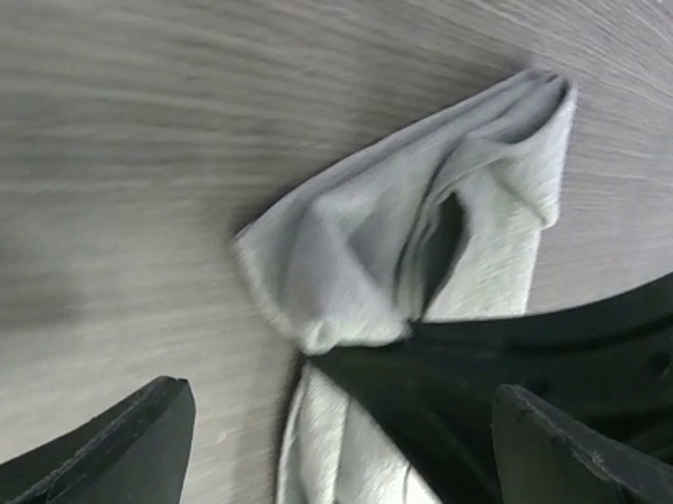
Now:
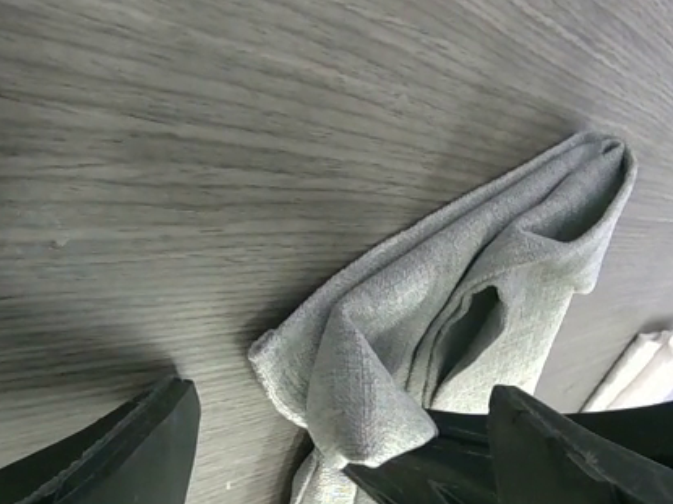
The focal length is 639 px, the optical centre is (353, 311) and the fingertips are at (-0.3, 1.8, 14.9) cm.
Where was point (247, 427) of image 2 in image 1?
[230, 376]
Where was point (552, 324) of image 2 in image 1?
[524, 258]
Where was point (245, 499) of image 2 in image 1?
[243, 453]
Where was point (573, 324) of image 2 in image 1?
[556, 282]
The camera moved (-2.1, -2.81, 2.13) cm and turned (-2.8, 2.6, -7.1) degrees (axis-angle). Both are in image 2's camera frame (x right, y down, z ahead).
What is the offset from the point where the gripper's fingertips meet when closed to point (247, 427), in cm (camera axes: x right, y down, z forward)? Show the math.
Same point in image 1: (230, 376)
Lens distortion: small
Without the rotation = (230, 376) rotated by (2.8, -2.6, 7.1) degrees = (195, 328)
Parallax in y = 328 - 427 = -99 px
Pixels from centre = 328 - 311 = 17 px
Depth = (focal length * move down - pixels from centre * move ahead) / parallax = (639 * (-2.81) - 17 * 2.13) / (-99) = (-1795.59 - 36.21) / (-99) = -1831.8 / (-99) = 18.5 cm
Right of the camera = (x - centre x) * depth / focal length = (247 - 353) * 18.5 / 639 = -3.1 cm
Down from the camera = (y - centre y) * depth / focal length = (427 - 311) * 18.5 / 639 = 3.4 cm
Offset = (right, down, depth) - fingertips = (-3.1, 3.4, 18.5) - (-0.3, 1.8, 14.9) = (-2.8, 1.6, 3.6) cm
Is that point where the fingertips would close? no
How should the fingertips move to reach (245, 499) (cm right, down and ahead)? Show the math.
Same point in image 1: (243, 453)
Lens distortion: small
Without the rotation = (243, 453) rotated by (2.8, -2.6, 7.1) degrees = (199, 405)
Parallax in y = 405 - 499 = -94 px
Pixels from centre = 405 - 311 = 94 px
Depth = (focal length * move down - pixels from centre * move ahead) / parallax = (639 * (-2.81) - 94 * 2.13) / (-94) = (-1795.59 - 200.22) / (-94) = -1995.81 / (-94) = 21.2 cm
Right of the camera = (x - centre x) * depth / focal length = (245 - 353) * 21.2 / 639 = -3.6 cm
Down from the camera = (y - centre y) * depth / focal length = (499 - 311) * 21.2 / 639 = 6.2 cm
Offset = (right, down, depth) - fingertips = (-3.6, 6.2, 21.2) - (-0.3, 1.8, 14.9) = (-3.3, 4.4, 6.3) cm
Is that point where the fingertips would close? no
